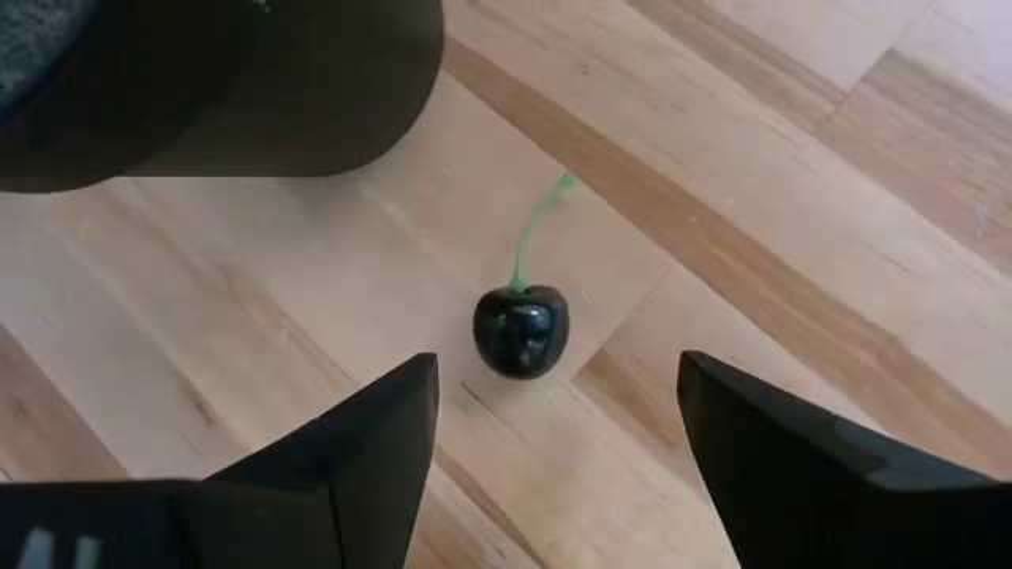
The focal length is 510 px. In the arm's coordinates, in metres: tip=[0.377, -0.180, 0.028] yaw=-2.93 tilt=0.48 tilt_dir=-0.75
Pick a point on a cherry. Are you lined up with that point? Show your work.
Cherry: at (519, 329)
Where the gripper would land: (589, 355)
Error right in the picture: about -0.015 m
Error up in the picture: about 0.008 m
Picture right, in the arm's axes = (cos(yaw), sin(yaw)) = (cos(-2.93), sin(-2.93)) = (-0.978, -0.210)
Picture up, in the arm's axes = (-sin(yaw), cos(yaw)) = (0.210, -0.978)
Move = error right * picture right + error up * picture up = -0.015 * (-0.978, -0.210) + 0.008 * (0.210, -0.978) = (0.016, -0.005) m
Target = tip + move = (0.377, -0.180) + (0.016, -0.005) = (0.393, -0.185) m
Length of the move = sqrt(0.016^2 + (-0.005)^2) = 0.017 m
Lined up (within 0.02 m)? 0.017 < 0.02, so yes
